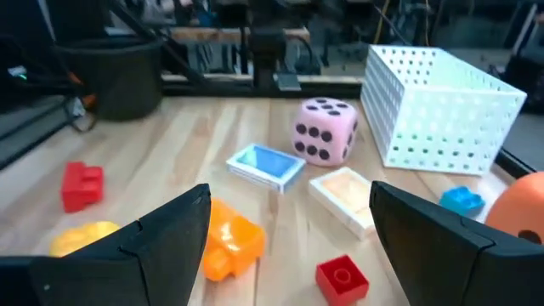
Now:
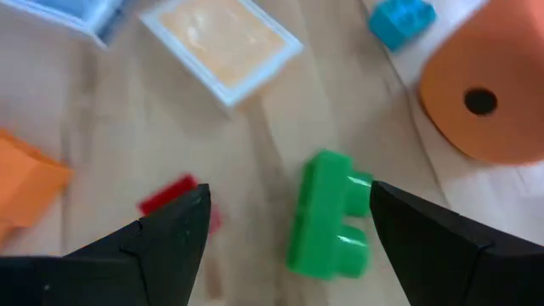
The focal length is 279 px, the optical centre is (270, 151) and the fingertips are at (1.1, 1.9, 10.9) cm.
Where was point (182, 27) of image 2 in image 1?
[333, 187]
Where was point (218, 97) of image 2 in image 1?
[359, 224]
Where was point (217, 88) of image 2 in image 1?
[357, 219]
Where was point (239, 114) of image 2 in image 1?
[366, 238]
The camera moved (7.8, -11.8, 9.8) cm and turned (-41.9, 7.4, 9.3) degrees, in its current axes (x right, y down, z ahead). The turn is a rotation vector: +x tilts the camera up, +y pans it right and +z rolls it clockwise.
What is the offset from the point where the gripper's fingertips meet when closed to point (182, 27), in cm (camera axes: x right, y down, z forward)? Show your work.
Match in image 1: (333, 187)
Lens distortion: small
With the camera's turn undone = (333, 187) rotated by (41.9, -7.4, -9.3) degrees = (290, -49)
Parallax in x = 290 - 182 = 108 px
Pixels from centre = 290 - 270 = 20 px
Depth = (focal length * move right - pixels from centre * move ahead) / parallax = (279 * 7.8 - 20 * 9.8) / 108 = (2176.2 - 196) / 108 = 1980.2 / 108 = 18.3 cm
Right of the camera = (x - centre x) * depth / focal length = (182 - 270) * 18.3 / 279 = -5.8 cm
Down from the camera = (y - centre y) * depth / focal length = (27 - 151) * 18.3 / 279 = -8.1 cm
Offset = (right, down, depth) - fingertips = (-5.8, -8.1, 18.3) - (1.1, 1.9, 10.9) = (-6.9, -10.0, 7.4) cm
Between the fingers? no
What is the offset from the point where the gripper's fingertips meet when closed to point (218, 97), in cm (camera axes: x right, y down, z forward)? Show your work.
Match in image 1: (359, 224)
Lens distortion: small
With the camera's turn undone = (359, 224) rotated by (41.9, -7.4, -9.3) degrees = (320, -5)
Parallax in x = 320 - 218 = 102 px
Pixels from centre = 320 - 270 = 50 px
Depth = (focal length * move right - pixels from centre * move ahead) / parallax = (279 * 7.8 - 50 * 9.8) / 102 = (2176.2 - 490) / 102 = 1686.2 / 102 = 16.5 cm
Right of the camera = (x - centre x) * depth / focal length = (218 - 270) * 16.5 / 279 = -3.1 cm
Down from the camera = (y - centre y) * depth / focal length = (97 - 151) * 16.5 / 279 = -3.2 cm
Offset = (right, down, depth) - fingertips = (-3.1, -3.2, 16.5) - (1.1, 1.9, 10.9) = (-4.2, -5.1, 5.6) cm
Between the fingers? no
